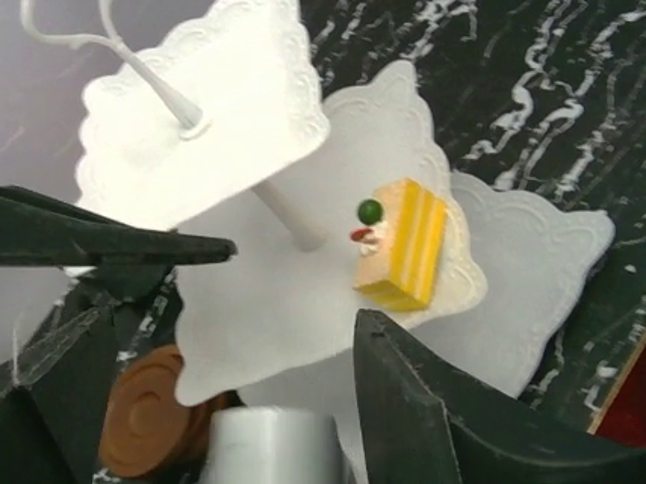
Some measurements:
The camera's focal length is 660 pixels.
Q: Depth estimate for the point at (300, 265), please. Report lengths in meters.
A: I'd say 0.418 m.
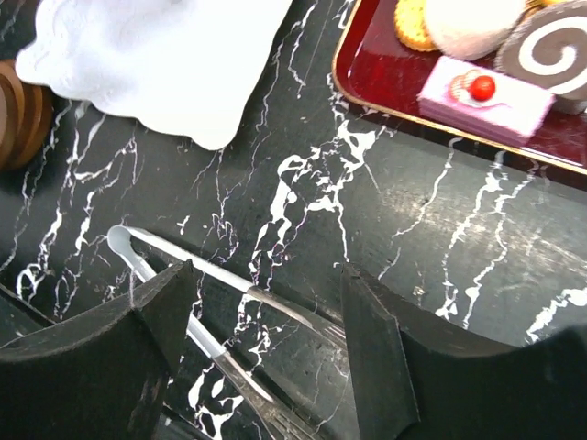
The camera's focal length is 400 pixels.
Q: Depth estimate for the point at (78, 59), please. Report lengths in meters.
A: I'd say 0.352 m.
